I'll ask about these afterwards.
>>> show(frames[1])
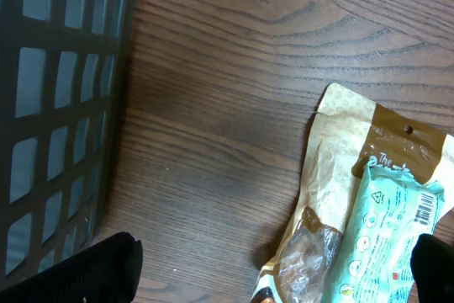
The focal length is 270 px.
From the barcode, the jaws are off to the left as seen in the photo.
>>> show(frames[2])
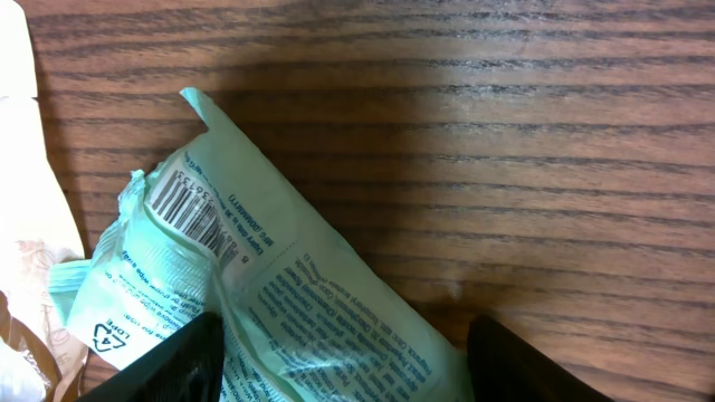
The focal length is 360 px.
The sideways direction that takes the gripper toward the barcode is left.
